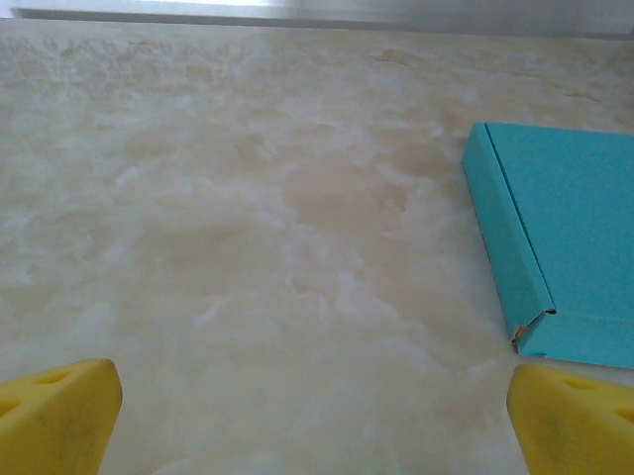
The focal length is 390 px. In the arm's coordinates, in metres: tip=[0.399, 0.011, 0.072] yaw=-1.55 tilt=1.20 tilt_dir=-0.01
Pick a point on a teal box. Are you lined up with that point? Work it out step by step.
Teal box: pixel (577, 247)
Spot straight below the gripper: (298, 450)
Offset right in the image ≈ 0.116 m
Offset up in the image ≈ 0.072 m
Image right, in the arm's axes = (cos(yaw), sin(yaw)) = (cos(-1.55), sin(-1.55)) = (0.021, -1.000)
Image up, in the arm's axes = (-sin(yaw), cos(yaw)) = (1.000, 0.021)
Move = offset right × image right + offset up × image up = 0.116 × (0.021, -1.000) + 0.072 × (1.000, 0.021) = (0.074, -0.114) m
New position = tip + move = (0.399, 0.011) + (0.074, -0.114) = (0.473, -0.103) m
Distance to move = √(0.074² + (-0.114)²) = 0.136 m
Lined up (within 0.02 m)? 0.136 ≥ 0.02, so no
